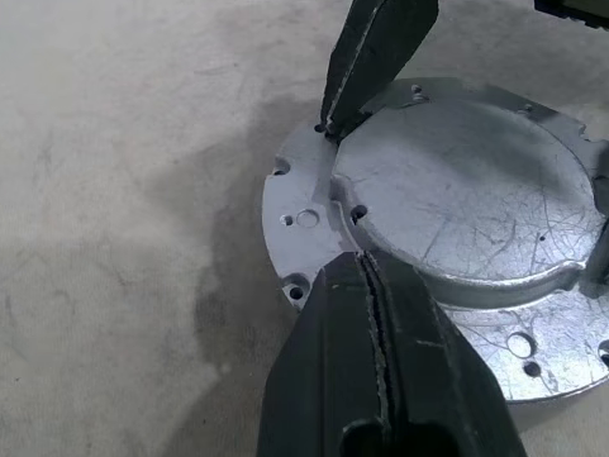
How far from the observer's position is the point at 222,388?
0.438 ft

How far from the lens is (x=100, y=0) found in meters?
0.26

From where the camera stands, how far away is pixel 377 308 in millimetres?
77

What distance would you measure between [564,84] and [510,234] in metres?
0.14

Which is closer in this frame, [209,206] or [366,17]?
[366,17]

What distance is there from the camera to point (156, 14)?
0.828 feet

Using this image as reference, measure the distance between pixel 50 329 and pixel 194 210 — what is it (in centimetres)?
5.8

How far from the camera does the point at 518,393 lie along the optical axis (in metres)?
0.10

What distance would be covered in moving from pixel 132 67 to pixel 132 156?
5.9cm

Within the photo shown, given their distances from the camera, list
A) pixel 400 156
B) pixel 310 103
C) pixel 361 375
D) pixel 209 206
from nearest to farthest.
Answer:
pixel 361 375, pixel 400 156, pixel 209 206, pixel 310 103

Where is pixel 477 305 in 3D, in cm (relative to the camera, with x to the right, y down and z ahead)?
(3.7, 1.6, 10.3)

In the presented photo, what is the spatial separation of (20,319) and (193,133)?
9.1cm

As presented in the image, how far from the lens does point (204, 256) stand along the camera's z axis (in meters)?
0.16

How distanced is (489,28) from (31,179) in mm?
213

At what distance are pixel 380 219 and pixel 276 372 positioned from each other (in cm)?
5.3

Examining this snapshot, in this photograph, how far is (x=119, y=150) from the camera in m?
0.19

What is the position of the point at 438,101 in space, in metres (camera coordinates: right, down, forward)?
(0.037, -0.035, 0.134)

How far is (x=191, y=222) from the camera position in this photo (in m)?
0.17

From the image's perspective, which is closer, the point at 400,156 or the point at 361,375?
the point at 361,375

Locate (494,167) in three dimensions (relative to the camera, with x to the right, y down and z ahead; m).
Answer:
(0.047, -0.015, 0.120)

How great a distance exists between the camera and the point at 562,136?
133mm

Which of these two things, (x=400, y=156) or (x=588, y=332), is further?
(x=400, y=156)

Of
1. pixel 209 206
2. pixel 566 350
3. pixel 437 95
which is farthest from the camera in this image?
pixel 209 206
